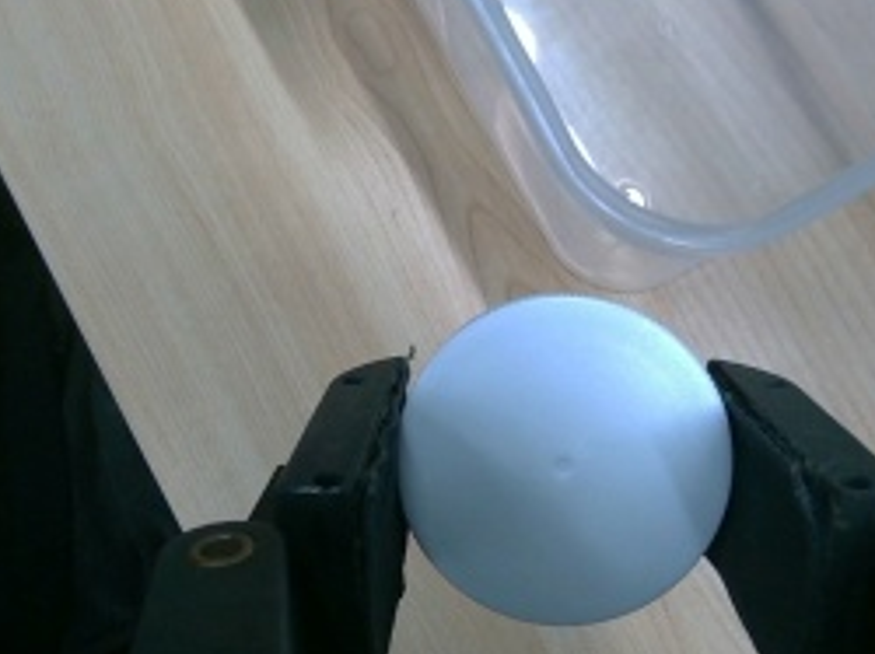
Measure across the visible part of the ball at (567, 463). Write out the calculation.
Actual size ≈ 3.7 cm
Endpoints: (567, 295), (567, 624)
Apparent size = 624 - 295 = 329 px
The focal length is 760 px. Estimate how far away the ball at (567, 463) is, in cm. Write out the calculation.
Distance = focal length * actual size / apparent size = 760 * 3.7 / 329 = 8.5 cm
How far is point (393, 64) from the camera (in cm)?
25.2
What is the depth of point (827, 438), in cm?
7.8
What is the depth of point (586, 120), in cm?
25.0
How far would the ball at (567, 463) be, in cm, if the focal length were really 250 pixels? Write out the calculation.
Distance = focal length * actual size / apparent size = 250 * 3.7 / 329 = 2.8 cm
